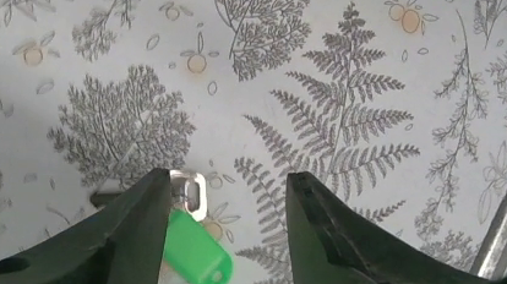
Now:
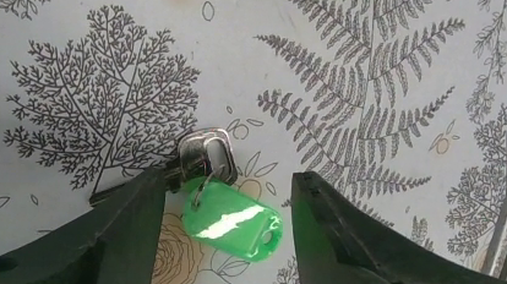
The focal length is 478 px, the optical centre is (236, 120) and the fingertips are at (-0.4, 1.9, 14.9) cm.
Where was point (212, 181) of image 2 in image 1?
[185, 213]
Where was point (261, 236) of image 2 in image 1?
[212, 274]
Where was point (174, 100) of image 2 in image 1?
[172, 144]
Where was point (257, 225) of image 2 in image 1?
[211, 262]
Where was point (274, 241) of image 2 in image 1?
[223, 282]
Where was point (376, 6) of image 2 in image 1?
[344, 118]
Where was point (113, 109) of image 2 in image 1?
[127, 137]
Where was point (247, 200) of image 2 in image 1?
[209, 238]
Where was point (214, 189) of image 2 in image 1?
[186, 220]
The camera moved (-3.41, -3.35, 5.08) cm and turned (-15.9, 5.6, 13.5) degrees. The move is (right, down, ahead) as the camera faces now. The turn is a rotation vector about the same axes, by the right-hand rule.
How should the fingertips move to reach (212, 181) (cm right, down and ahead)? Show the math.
Same point in image 1: (185, 213)
Lens distortion: small
Without the rotation = (185, 213) rotated by (15.9, -5.6, -13.5) degrees = (146, 95)
Shift in y = 95 − 181 = -86 px
Pixels from centre = 95 − 120 = -25 px
Depth = (focal length × move down − pixels from centre × move ahead) / shift = (478 × (-3.35) − (-25) × 5.08) / (-86) = (-1601.3 − (-127)) / (-86) = -1474.3 / (-86) = 17.1 cm
Right of the camera = (x − centre x) × depth / focal length = (212 − 236) × 17.1 / 478 = -0.9 cm
Down from the camera = (y − centre y) × depth / focal length = (181 − 120) × 17.1 / 478 = 2.2 cm
From the fingertips = (right, down, depth) − fingertips = (-0.9, 2.2, 17.1) − (-0.4, 1.9, 14.9) = (-0.5, 0.3, 2.2) cm
Would the fingertips close on that exact spot? no
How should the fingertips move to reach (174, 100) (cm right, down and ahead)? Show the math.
Same point in image 1: (172, 144)
Lens distortion: small
Without the rotation = (172, 144) rotated by (15.9, -5.6, -13.5) degrees = (114, 31)
Shift in y = 31 − 100 = -69 px
Pixels from centre = 31 − 120 = -89 px
Depth = (focal length × move down − pixels from centre × move ahead) / shift = (478 × (-3.35) − (-89) × 5.08) / (-69) = (-1601.3 − (-452.12)) / (-69) = -1149.18 / (-69) = 16.7 cm
Right of the camera = (x − centre x) × depth / focal length = (174 − 236) × 16.7 / 478 = -2.2 cm
Down from the camera = (y − centre y) × depth / focal length = (100 − 120) × 16.7 / 478 = -0.7 cm
From the fingertips = (right, down, depth) − fingertips = (-2.2, -0.7, 16.7) − (-0.4, 1.9, 14.9) = (-1.8, -2.6, 1.8) cm
Would the fingertips close on that exact spot? no
